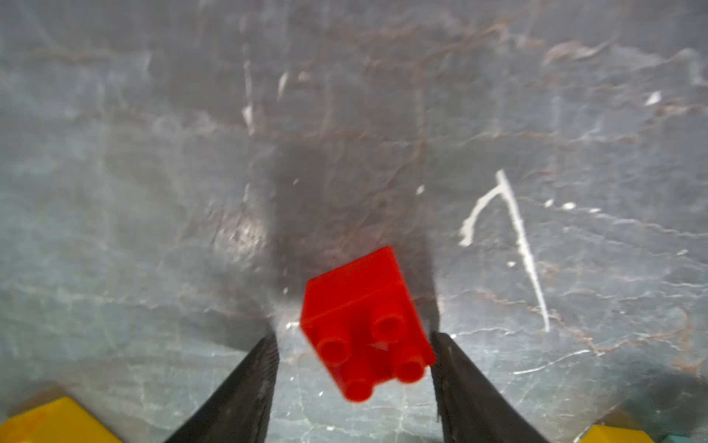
> Sideways distance, fingertips to the yellow brick at (67, 425)?
Options: left by 11.1 cm | right by 11.1 cm
left by 11.1 cm
> How far is the yellow brick at (67, 425) displaced vertically from the end effector's aim, in the end effector frame?
Options: up by 2.4 cm | down by 2.4 cm
down by 2.4 cm
